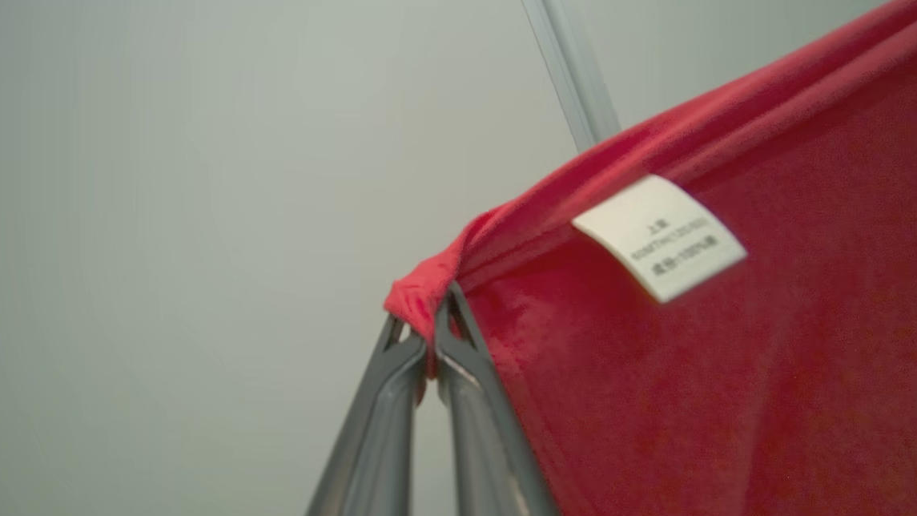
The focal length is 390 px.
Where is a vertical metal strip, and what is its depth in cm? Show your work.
Position in the image: (570, 62)
Edges: (542, 53), (586, 37)
Size in pixels = sqrt((586 - 542)**2 + (53 - 37)**2) = 47 px
Physical size ~ 5.7 cm
Depth = focal length * physical size / size in pixels = 390 * 5.7 / 47 = 47.3 cm
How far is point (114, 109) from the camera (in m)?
0.391
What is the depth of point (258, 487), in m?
0.423
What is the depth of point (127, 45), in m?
0.393
